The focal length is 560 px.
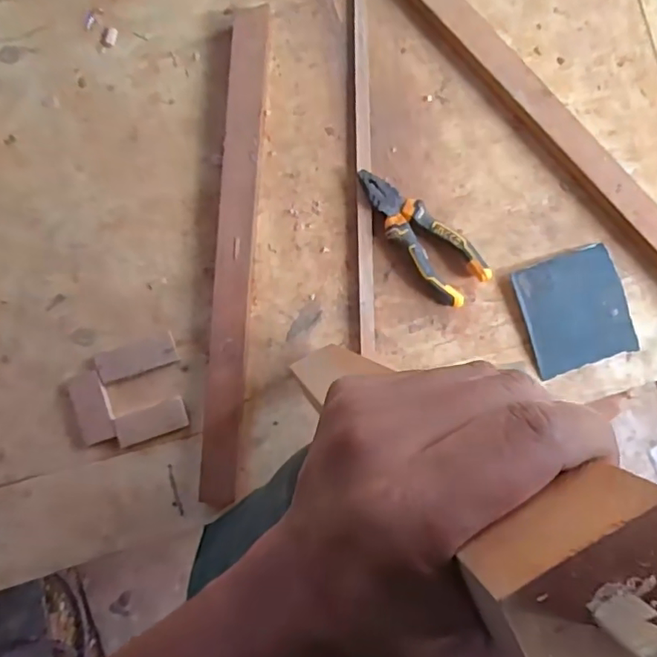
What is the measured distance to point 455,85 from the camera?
55.9cm

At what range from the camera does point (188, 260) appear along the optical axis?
1.792ft

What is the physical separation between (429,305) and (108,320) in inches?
12.26

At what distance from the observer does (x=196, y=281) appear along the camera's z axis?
1.781ft

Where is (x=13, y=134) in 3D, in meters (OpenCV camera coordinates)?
(-0.313, -0.193, 0.561)

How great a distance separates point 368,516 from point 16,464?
0.507 metres

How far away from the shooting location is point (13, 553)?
514mm

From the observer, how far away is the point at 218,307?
1.724 feet

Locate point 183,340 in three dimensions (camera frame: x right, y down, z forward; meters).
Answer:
(-0.140, 0.012, 0.537)

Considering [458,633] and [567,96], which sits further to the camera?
[567,96]

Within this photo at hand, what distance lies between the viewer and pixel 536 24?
22.07 inches

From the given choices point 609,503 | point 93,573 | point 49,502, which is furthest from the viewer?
point 93,573

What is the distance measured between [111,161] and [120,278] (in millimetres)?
116

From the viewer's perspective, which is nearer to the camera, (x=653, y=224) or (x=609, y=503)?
(x=609, y=503)

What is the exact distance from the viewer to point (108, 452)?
53.1cm

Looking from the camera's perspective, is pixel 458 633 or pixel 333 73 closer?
pixel 458 633

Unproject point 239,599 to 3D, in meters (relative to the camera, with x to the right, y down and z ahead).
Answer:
(-0.033, 0.101, 0.207)

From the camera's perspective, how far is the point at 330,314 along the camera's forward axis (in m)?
0.545

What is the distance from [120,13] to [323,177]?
257 mm

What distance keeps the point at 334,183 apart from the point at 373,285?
10.8 centimetres

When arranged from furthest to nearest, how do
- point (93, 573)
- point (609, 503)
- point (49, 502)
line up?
point (93, 573)
point (49, 502)
point (609, 503)

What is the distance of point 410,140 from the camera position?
556 millimetres

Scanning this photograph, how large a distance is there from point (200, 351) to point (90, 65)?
0.997 ft
